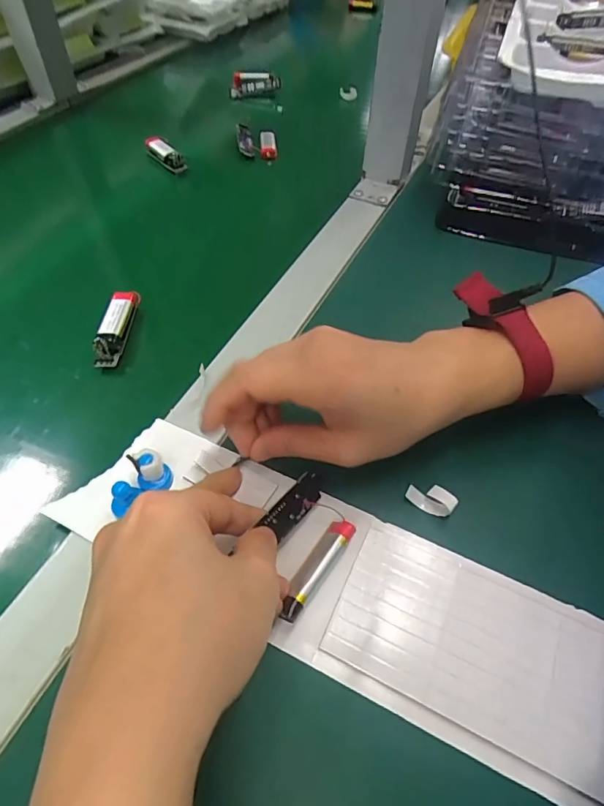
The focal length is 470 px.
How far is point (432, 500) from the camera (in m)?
0.26
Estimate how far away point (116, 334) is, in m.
0.33
